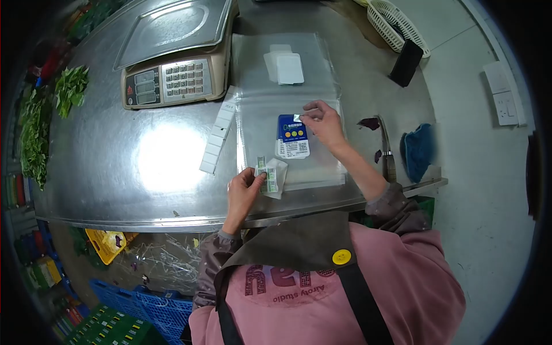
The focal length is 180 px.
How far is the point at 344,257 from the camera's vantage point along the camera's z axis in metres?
0.186

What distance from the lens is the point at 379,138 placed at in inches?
16.65

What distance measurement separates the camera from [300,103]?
0.403 meters

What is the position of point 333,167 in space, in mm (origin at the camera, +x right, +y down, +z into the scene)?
(158, -22, 421)

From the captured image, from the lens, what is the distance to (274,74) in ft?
1.311

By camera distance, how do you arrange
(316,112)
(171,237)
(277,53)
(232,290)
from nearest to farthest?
1. (232,290)
2. (316,112)
3. (277,53)
4. (171,237)

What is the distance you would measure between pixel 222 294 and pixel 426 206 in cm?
76.8

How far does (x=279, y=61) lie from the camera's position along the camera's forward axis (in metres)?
0.399

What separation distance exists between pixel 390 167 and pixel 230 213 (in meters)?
0.429

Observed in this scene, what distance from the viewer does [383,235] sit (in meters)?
0.209

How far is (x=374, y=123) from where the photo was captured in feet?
1.349

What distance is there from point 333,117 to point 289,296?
1.025 ft

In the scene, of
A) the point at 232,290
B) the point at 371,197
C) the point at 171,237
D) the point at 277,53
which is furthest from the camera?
the point at 171,237

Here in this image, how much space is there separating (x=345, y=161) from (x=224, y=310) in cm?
32.8

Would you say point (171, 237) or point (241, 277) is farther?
point (171, 237)

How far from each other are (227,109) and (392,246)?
0.441m

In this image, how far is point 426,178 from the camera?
0.428m

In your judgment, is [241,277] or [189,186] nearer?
[241,277]

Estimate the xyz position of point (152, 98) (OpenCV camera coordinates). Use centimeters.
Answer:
(-31.3, -20.8, 35.7)

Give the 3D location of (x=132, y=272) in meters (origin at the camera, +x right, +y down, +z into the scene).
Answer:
(-1.461, 1.017, 1.219)

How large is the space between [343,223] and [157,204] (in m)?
0.459

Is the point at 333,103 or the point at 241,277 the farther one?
the point at 333,103

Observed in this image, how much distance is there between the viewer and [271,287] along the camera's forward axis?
0.611ft
